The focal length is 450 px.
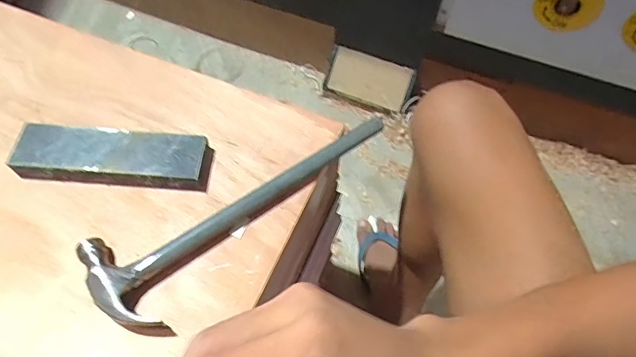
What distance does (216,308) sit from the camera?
39.4cm

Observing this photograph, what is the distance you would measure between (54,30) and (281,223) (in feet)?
1.275

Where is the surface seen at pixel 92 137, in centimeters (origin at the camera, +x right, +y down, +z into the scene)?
(-22.9, -4.2, 46.2)

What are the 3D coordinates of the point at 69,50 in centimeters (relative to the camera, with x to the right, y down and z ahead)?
(-29.7, -15.3, 54.5)

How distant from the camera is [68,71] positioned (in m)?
0.528

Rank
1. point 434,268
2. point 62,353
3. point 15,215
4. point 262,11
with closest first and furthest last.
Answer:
point 62,353, point 15,215, point 434,268, point 262,11

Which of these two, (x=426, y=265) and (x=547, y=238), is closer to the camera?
(x=547, y=238)

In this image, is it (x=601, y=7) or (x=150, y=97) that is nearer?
(x=150, y=97)

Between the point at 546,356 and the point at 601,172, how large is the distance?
0.943m

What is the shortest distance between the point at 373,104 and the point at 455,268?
0.692 m

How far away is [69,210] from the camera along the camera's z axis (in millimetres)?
444

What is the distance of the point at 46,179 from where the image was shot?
1.505 feet

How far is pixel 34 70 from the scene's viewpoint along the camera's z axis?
0.530 m

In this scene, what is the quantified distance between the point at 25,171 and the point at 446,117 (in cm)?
42.6

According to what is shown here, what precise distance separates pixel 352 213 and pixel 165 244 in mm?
570

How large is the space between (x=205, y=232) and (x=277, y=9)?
826 mm

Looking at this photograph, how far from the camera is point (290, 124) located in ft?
1.633

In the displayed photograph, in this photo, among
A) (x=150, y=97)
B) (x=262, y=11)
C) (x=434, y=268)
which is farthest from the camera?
(x=262, y=11)

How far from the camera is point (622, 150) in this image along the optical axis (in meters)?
1.024

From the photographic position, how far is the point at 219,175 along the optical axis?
0.464m

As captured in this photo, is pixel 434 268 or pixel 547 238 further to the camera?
pixel 434 268

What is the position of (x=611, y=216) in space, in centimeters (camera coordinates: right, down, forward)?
(64.8, 8.4, 99.7)

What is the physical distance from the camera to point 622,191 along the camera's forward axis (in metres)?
1.028
